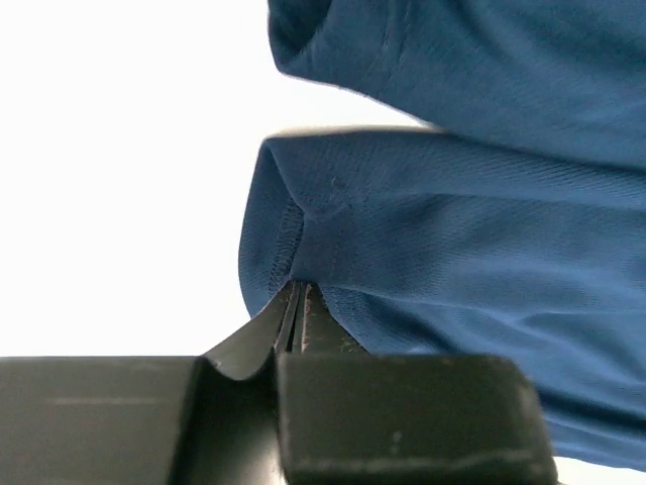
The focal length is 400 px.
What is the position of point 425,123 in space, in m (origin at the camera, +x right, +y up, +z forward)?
(0.032, 0.036, 0.115)

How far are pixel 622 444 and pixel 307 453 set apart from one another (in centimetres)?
31.5

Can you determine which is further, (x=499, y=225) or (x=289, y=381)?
(x=499, y=225)

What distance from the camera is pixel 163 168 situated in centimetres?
13.0

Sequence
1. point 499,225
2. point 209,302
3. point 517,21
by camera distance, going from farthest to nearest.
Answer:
1. point 209,302
2. point 499,225
3. point 517,21

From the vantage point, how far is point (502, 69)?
9.9 centimetres

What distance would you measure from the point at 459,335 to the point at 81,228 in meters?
0.17

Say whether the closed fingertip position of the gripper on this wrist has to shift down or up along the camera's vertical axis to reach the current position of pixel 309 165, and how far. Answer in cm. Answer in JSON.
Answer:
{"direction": "up", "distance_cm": 4.2}

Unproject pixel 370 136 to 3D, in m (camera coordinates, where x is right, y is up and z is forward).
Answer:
(0.016, 0.032, 0.117)

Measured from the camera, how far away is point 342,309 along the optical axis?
16.0 cm

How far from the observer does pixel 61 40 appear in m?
0.10

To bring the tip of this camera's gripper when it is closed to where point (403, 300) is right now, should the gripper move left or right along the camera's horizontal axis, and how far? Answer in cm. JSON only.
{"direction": "right", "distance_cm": 3.9}

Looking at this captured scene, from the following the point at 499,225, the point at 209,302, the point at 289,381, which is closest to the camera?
the point at 289,381

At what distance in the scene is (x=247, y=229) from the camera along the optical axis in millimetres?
145

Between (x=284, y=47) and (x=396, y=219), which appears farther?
(x=396, y=219)

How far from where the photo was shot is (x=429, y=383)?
0.03 metres

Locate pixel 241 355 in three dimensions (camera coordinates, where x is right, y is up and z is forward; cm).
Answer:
(-1.5, -2.2, 8.0)

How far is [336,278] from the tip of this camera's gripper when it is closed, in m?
0.01

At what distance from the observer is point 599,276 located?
5.61 inches

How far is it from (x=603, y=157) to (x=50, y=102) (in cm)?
16.2

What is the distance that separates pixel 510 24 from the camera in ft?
0.30

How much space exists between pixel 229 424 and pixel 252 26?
0.288ft

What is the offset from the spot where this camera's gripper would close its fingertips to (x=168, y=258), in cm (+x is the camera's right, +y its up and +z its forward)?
(-5.6, 1.2, 1.6)

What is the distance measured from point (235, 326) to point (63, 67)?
13.6 centimetres

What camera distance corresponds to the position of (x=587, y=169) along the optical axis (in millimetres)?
117

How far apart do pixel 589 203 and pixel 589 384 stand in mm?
133

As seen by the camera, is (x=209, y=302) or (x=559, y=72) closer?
(x=559, y=72)
